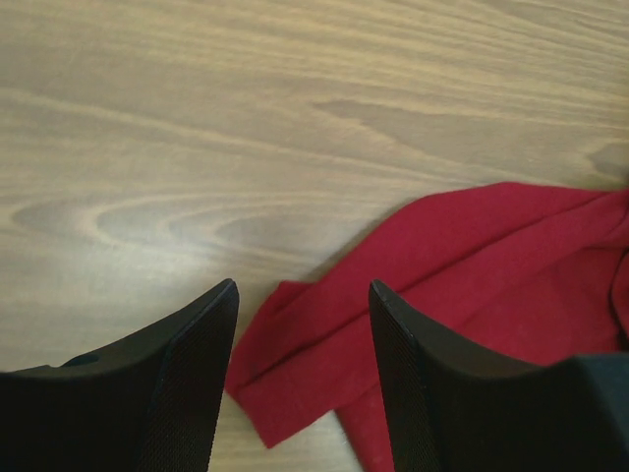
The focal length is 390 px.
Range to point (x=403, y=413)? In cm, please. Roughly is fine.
~9 cm

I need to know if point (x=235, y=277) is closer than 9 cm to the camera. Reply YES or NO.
NO

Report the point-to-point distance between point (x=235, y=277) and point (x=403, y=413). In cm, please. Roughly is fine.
~12 cm

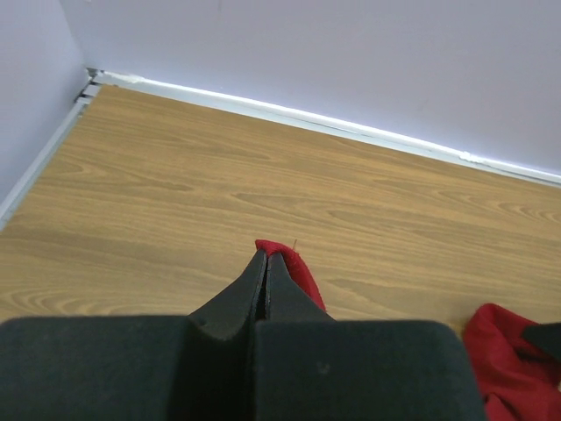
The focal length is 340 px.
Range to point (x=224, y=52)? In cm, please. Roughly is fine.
~48 cm

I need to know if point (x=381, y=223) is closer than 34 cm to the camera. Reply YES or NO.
NO

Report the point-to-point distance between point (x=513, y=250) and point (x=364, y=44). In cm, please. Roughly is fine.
~34 cm

